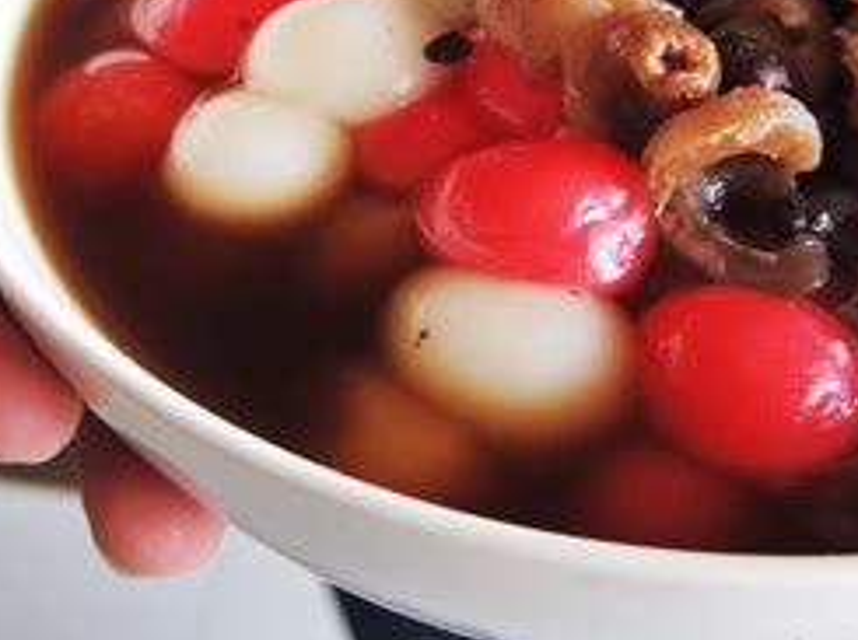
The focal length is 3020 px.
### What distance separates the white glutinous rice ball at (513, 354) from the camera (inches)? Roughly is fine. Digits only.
11

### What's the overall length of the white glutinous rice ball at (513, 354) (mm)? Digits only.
23

